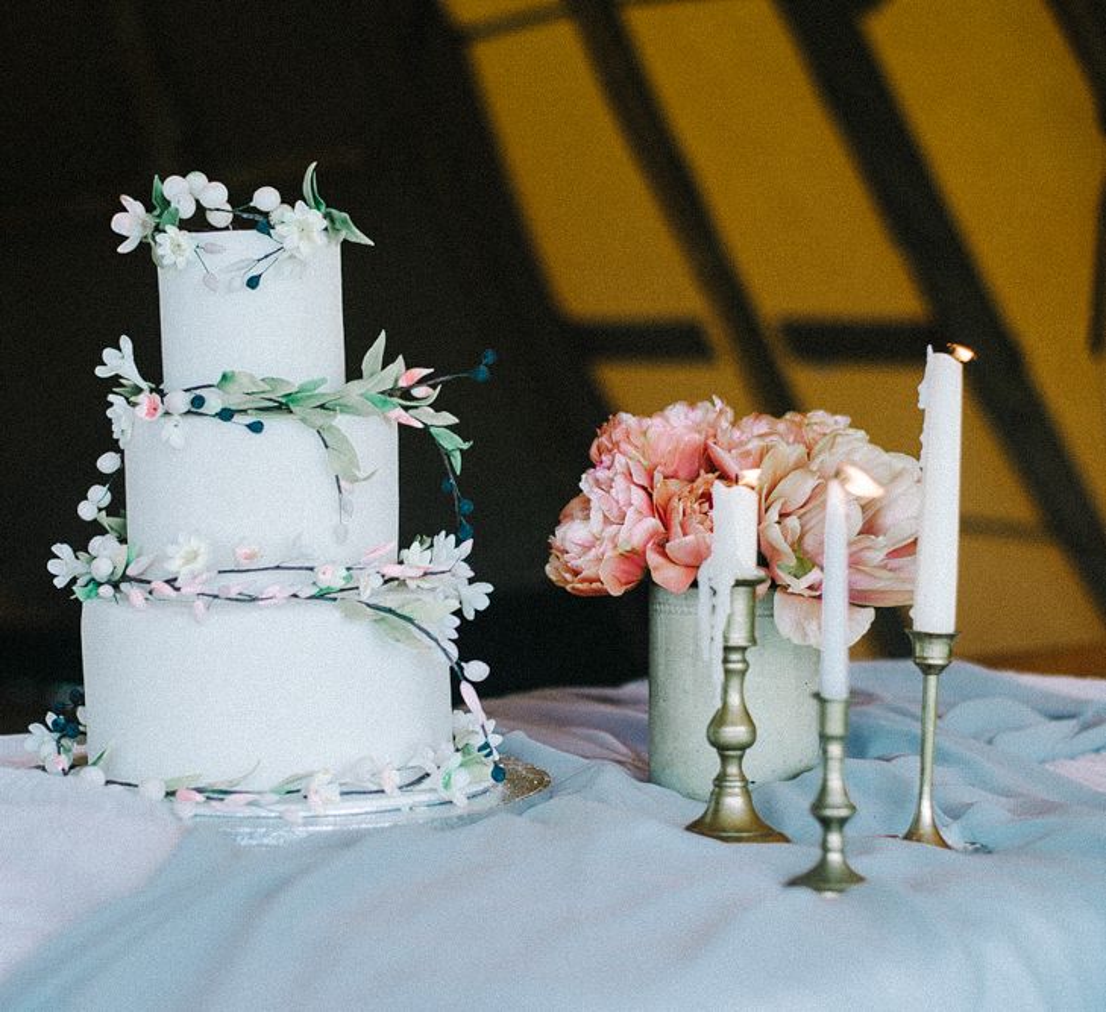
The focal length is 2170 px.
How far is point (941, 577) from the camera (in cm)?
131.4
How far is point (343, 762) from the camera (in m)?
1.435
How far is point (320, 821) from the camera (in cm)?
136.4
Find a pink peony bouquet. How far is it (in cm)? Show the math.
Location: (792, 484)
Edges: (574, 499), (917, 521)
Size in pixels = sqrt((917 - 574)^2 + (521 - 499)^2) = 344 px
Real size: about 22.8 cm
Distance = focal length * real size / size in pixels = 2170 * 22.8 / 344 = 143.8 cm
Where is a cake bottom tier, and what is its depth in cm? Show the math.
Location: (255, 692)
Edges: (85, 686), (449, 701)
Size in pixels = sqrt((449 - 85)^2 + (701 - 686)^2) = 364 px
Real size: about 24.0 cm
Distance = focal length * real size / size in pixels = 2170 * 24.0 / 364 = 143.1 cm
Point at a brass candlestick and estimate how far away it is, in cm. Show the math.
Location: (736, 733)
Edges: (733, 842), (739, 578)
Size in pixels = sqrt((739 - 733)^2 + (842 - 578)^2) = 264 px
Real size: about 15.6 cm
Distance = focal length * real size / size in pixels = 2170 * 15.6 / 264 = 128.2 cm
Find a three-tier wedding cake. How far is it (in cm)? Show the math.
Location: (266, 530)
Edges: (220, 184), (289, 789)
Size in pixels = sqrt((289 - 220)^2 + (789 - 184)^2) = 609 px
Real size: about 40.8 cm
Distance = focal length * real size / size in pixels = 2170 * 40.8 / 609 = 145.4 cm
